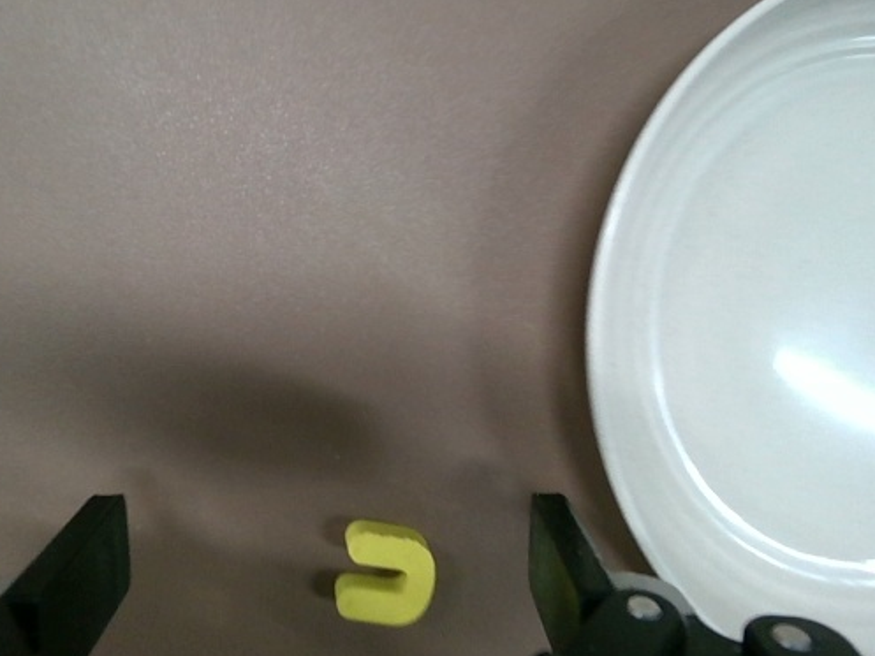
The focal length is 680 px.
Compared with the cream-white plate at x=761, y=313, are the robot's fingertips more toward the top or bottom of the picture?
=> bottom
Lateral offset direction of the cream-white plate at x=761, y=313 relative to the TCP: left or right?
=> right
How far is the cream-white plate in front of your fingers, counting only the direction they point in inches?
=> 1.1
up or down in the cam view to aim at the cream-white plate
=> up
